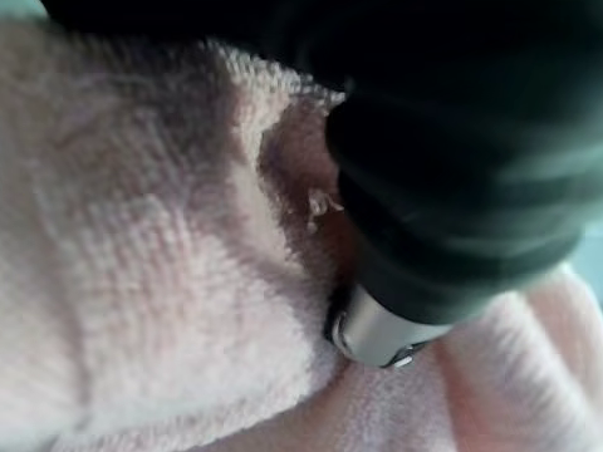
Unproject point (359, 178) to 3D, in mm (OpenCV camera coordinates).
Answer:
(10, -8, 72)

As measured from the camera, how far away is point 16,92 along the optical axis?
9.0 cm

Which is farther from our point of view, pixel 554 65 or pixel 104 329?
pixel 104 329

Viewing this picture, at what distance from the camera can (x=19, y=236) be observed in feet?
0.29

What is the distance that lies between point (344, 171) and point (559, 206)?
0.110 ft

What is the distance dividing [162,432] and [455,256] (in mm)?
83

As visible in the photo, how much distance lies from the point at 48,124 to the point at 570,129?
0.10 m

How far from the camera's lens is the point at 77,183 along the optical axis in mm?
90

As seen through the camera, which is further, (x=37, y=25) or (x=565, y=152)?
(x=37, y=25)

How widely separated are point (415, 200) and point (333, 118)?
22mm

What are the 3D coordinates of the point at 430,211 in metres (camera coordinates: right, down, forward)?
(0.020, -0.002, 0.065)

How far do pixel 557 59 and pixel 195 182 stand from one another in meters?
0.07

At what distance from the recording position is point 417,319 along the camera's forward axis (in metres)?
0.08

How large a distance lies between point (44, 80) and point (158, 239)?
0.140ft

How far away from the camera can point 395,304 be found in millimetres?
78

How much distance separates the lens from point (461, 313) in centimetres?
8.1

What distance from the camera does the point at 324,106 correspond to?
0.285 ft

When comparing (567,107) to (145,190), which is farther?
(145,190)

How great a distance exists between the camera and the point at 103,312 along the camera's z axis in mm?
89

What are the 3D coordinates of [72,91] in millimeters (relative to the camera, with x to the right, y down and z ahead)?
(-51, -30, 89)

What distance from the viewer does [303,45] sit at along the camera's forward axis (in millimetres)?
65
